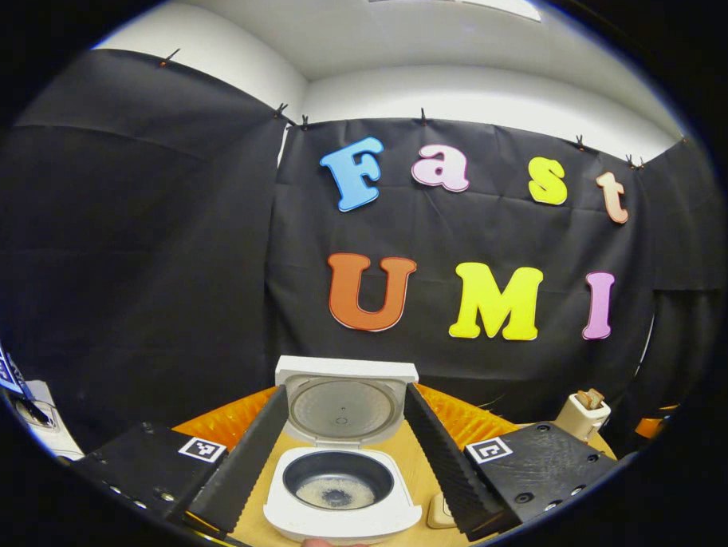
The extra depth of the spot at pixel (536, 203) over the spot at pixel (190, 157) is 16.5 cm.
The extra depth of the spot at pixel (336, 256) over the spot at pixel (334, 461) is 56.4 cm.
The camera sees the spot at pixel (505, 189) at a depth of 77.7 cm.
Seen from the camera, the spot at pixel (245, 386) lies at a depth of 78.5 cm.
